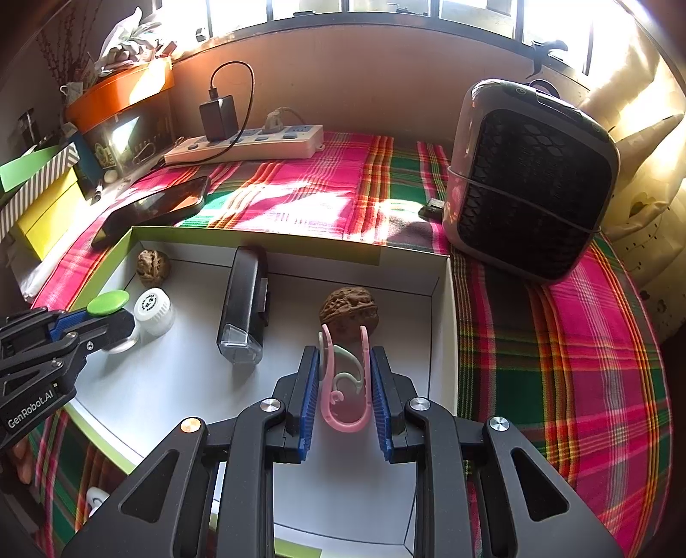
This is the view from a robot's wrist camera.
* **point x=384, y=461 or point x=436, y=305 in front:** Point x=384, y=461
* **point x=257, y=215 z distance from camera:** 220 millimeters
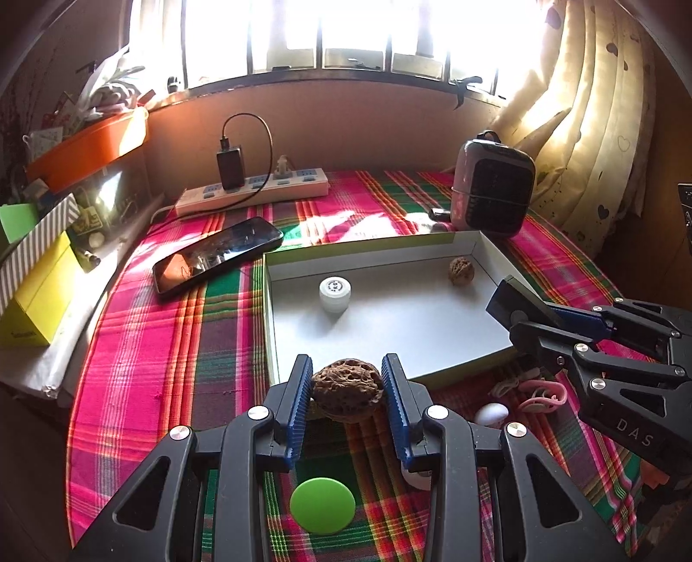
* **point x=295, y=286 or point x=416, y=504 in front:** Point x=416, y=504
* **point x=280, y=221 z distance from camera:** 349 millimeters
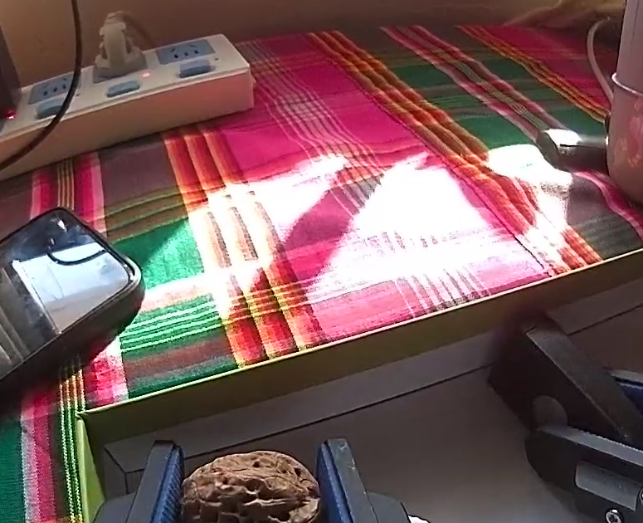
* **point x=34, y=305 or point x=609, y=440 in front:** Point x=609, y=440
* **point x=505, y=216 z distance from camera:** 216 millimeters
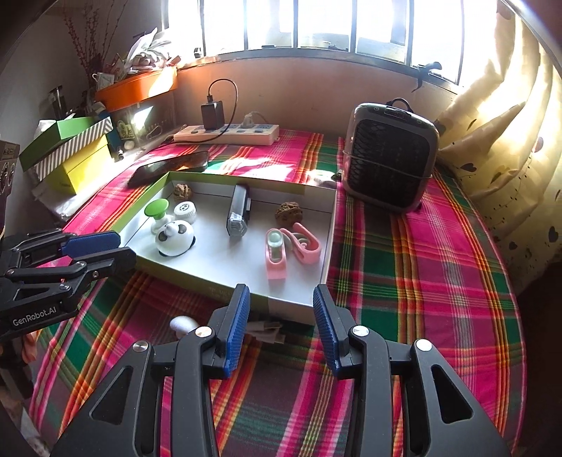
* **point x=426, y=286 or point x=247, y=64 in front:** Point x=426, y=286
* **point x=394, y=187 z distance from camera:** 236 millimeters
